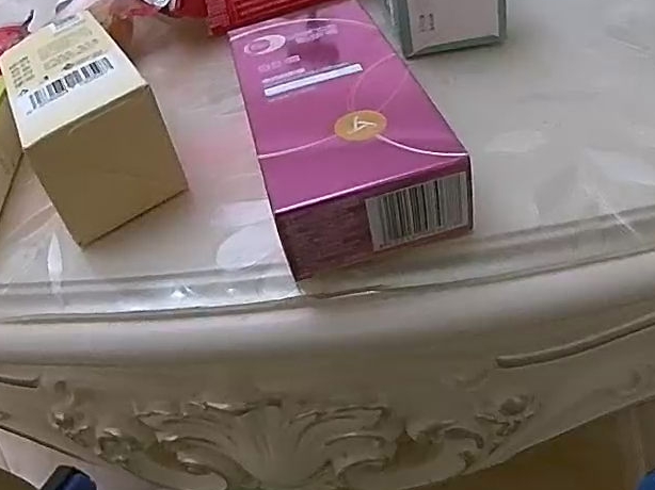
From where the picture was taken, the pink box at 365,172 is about 0.18 m away.
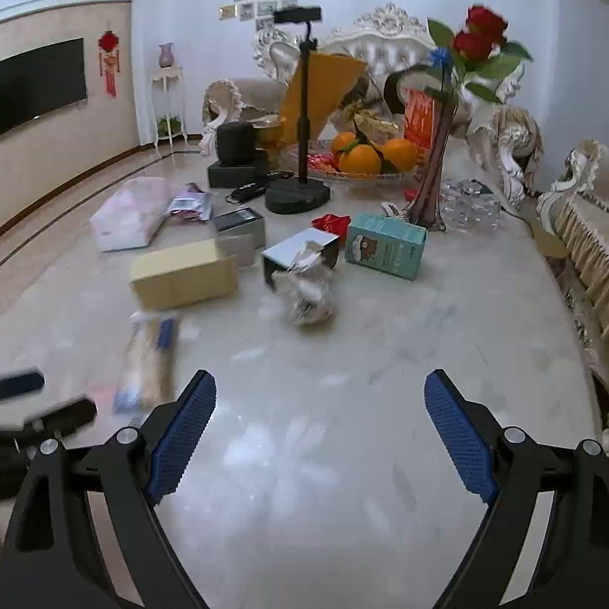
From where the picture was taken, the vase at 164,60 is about 2.31 m away.
